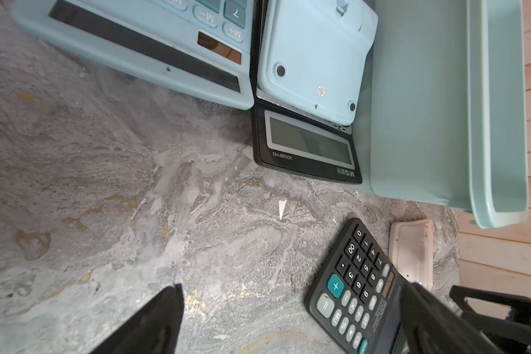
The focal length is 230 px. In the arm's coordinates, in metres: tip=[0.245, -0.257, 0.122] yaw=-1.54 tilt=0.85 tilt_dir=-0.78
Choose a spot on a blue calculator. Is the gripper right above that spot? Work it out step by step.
Blue calculator: at (154, 14)
Spot straight below the gripper: (203, 240)
Error right in the image: about -0.041 m
Error up in the image: about 0.139 m
Image right, in the arm's axes = (cos(yaw), sin(yaw)) = (cos(-1.54), sin(-1.54)) = (0.031, -1.000)
Image up, in the arm's axes = (-sin(yaw), cos(yaw)) = (1.000, 0.031)
Move = error right * image right + error up * image up = -0.041 * (0.031, -1.000) + 0.139 * (1.000, 0.031) = (0.138, 0.045) m
Target = tip + move = (0.245, -0.257) + (0.138, 0.045) = (0.383, -0.212) m
Distance to move = sqrt(0.138^2 + 0.045^2) = 0.145 m
Lined up (within 0.02 m)? 0.145 >= 0.02, so no
